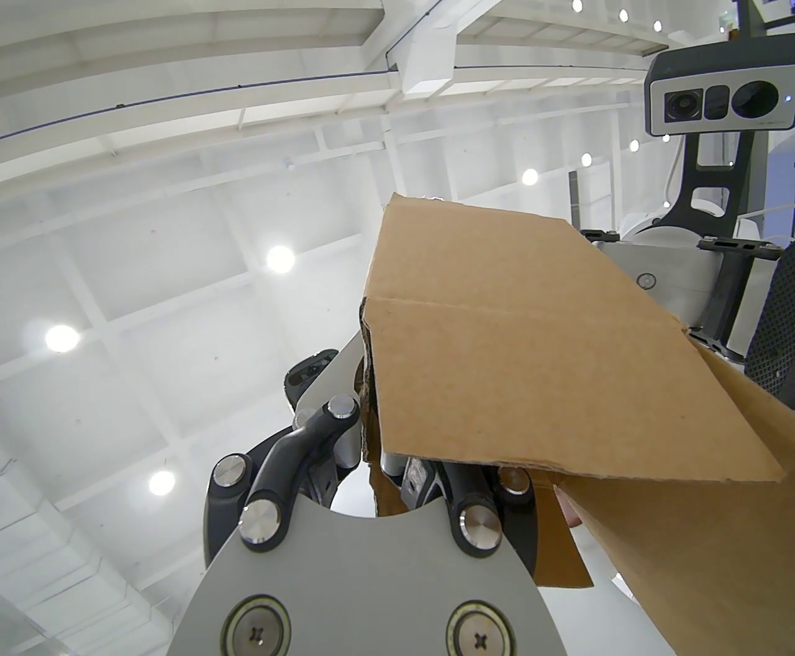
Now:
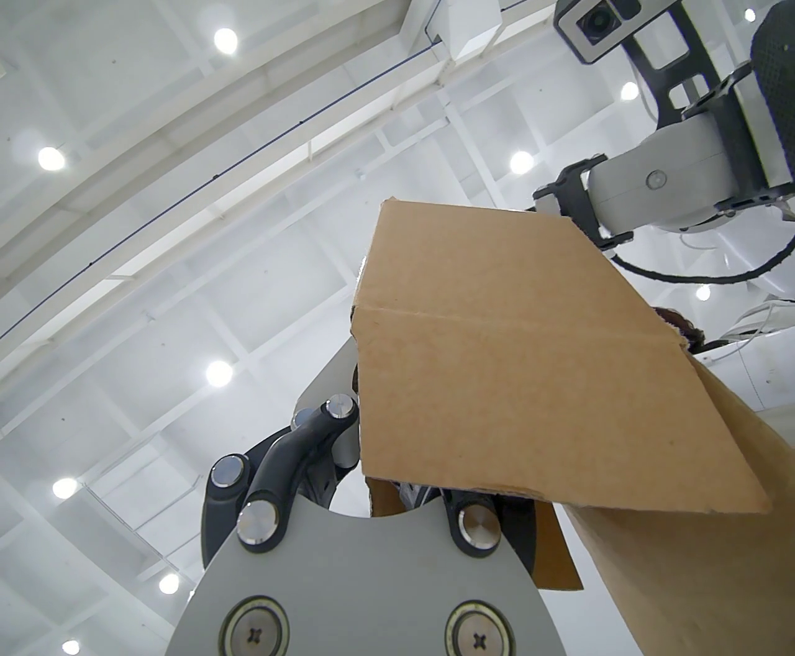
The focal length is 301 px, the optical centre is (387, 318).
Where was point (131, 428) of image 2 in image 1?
out of view
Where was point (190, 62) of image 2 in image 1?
out of view
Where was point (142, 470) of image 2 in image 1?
out of view
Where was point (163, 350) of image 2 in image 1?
out of view
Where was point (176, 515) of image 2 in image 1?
out of view
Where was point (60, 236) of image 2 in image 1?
out of view
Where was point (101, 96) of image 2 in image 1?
out of view
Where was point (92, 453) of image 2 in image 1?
out of view
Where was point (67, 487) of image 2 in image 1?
out of view
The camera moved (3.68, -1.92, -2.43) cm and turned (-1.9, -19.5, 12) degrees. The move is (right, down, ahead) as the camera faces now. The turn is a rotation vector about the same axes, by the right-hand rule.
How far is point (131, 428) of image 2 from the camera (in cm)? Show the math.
In image 1: out of view, so can't triangulate
Depth: about 384.2 cm
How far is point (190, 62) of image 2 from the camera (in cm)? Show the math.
In image 1: out of view, so can't triangulate
Depth: about 266.4 cm
